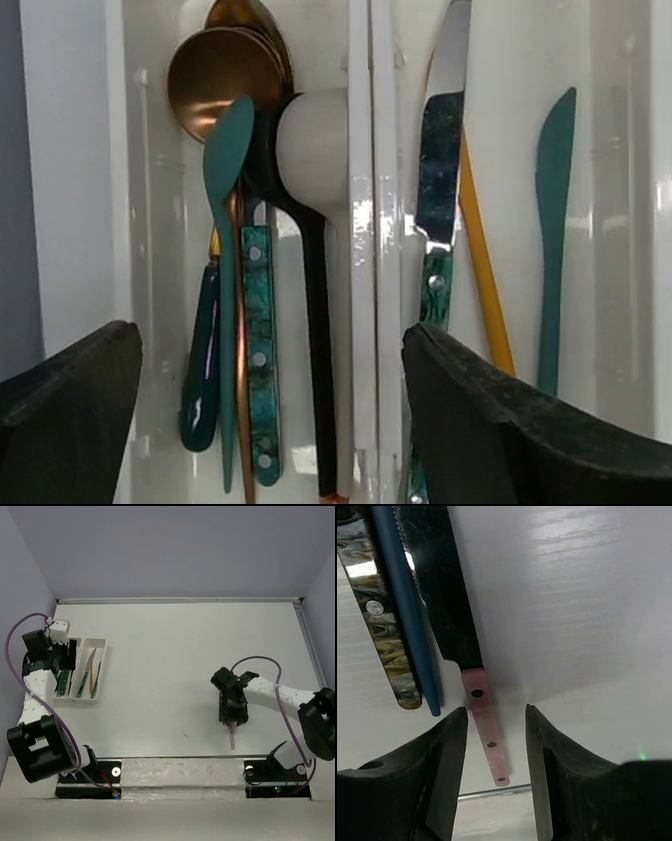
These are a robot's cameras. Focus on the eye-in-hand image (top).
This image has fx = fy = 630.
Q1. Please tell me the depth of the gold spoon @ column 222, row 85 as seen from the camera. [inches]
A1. ~10.1 in

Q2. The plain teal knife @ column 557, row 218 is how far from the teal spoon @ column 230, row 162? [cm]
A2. ~13.7 cm

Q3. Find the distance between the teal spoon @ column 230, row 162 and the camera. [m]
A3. ~0.242 m

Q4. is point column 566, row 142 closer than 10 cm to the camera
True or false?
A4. False

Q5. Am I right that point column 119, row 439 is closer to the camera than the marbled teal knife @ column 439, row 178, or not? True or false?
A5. True

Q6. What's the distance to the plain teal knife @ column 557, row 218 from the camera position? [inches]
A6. ~10.5 in

